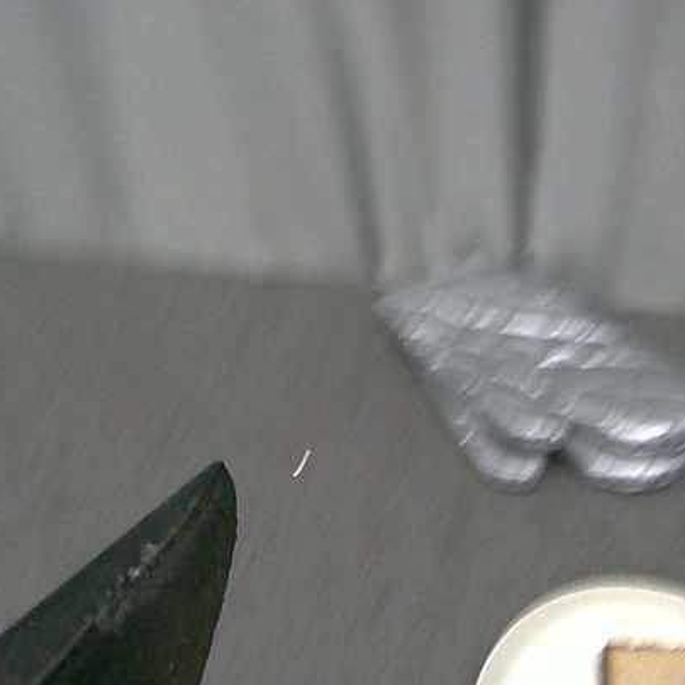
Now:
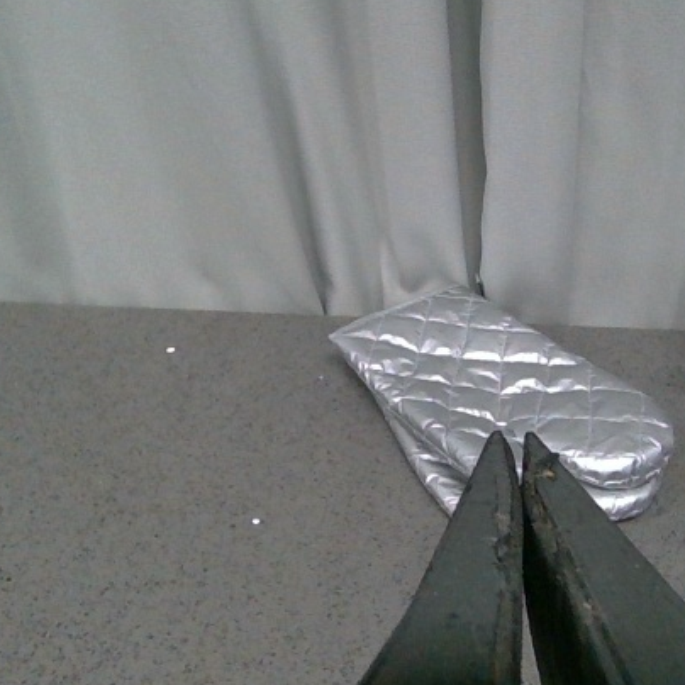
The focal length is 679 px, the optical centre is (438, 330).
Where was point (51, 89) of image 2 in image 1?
[126, 55]
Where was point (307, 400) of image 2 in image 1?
[351, 363]
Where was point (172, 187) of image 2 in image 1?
[232, 153]
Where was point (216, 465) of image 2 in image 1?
[263, 416]
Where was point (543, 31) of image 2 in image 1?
[599, 12]
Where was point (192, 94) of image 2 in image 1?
[256, 64]
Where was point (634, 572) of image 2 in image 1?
on the gripper
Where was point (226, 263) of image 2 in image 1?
[279, 229]
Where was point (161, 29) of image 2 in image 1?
[231, 0]
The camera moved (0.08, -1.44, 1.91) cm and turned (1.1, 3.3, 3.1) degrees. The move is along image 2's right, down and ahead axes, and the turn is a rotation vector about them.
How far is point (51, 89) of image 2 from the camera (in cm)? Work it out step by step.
Match in image 1: (126, 55)
Lens distortion: small
Corrected for the turn = (126, 55) rotated by (-1.1, -3.3, -3.1) degrees = (65, 81)
Parallax in x = 65 - 51 = 14 px
Pixels from centre = 65 - 438 = -373 px
Depth = (focal length × move right - pixels from centre × move ahead) / parallax = (679 × 0.08 - (-373) × 1.91) / 14 = (54.32 - (-712.43)) / 14 = 766.75 / 14 = 54.8 cm
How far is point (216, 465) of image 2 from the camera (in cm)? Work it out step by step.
Match in image 1: (263, 416)
Lens distortion: small
Corrected for the turn = (263, 416) rotated by (-1.1, -3.3, -3.1) degrees = (225, 441)
Parallax in y = 441 - 465 = -24 px
Pixels from centre = 441 - 330 = 111 px
Depth = (focal length × move down - pixels from centre × move ahead) / parallax = (679 × (-1.44) - 111 × 1.91) / (-24) = (-977.76 - 212.01) / (-24) = -1189.77 / (-24) = 49.6 cm
